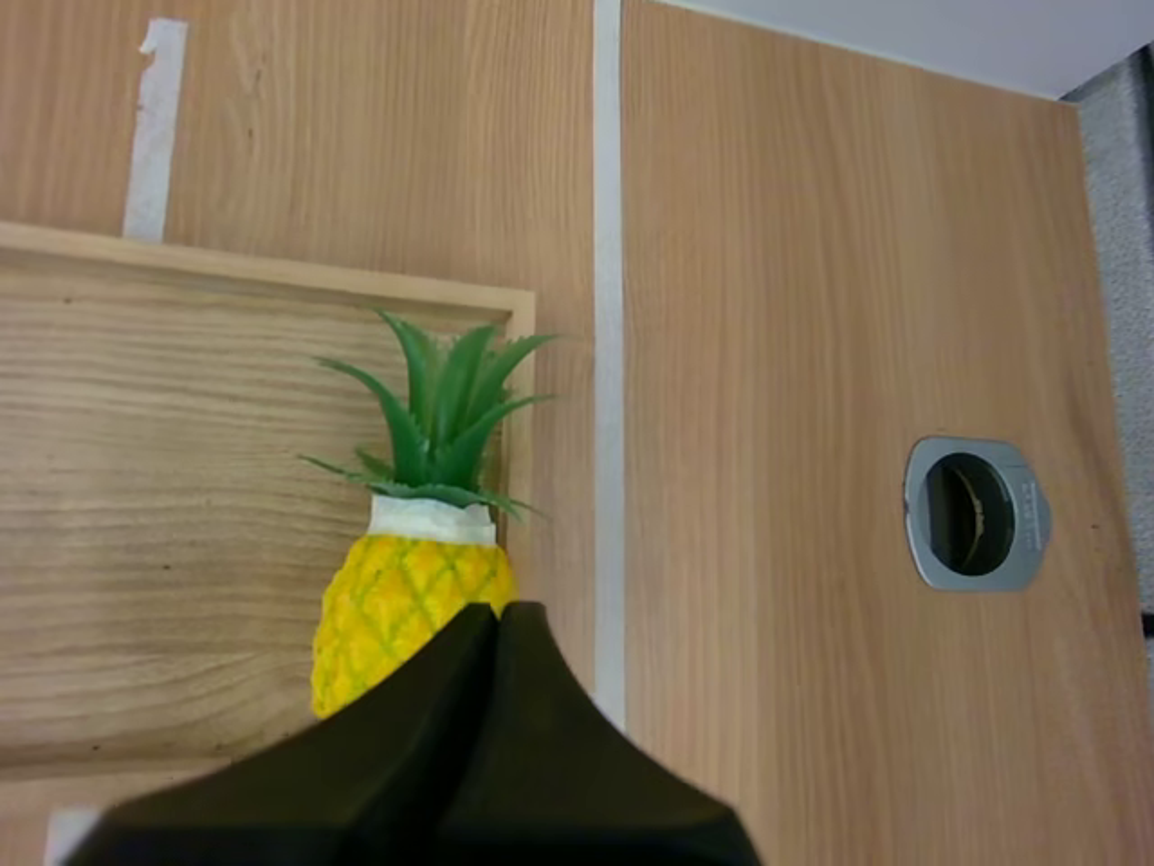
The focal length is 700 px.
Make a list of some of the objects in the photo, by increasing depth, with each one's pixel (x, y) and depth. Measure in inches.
1. yellow toy pineapple: [430, 549], 7.3 in
2. wooden tray: [168, 552], 8.3 in

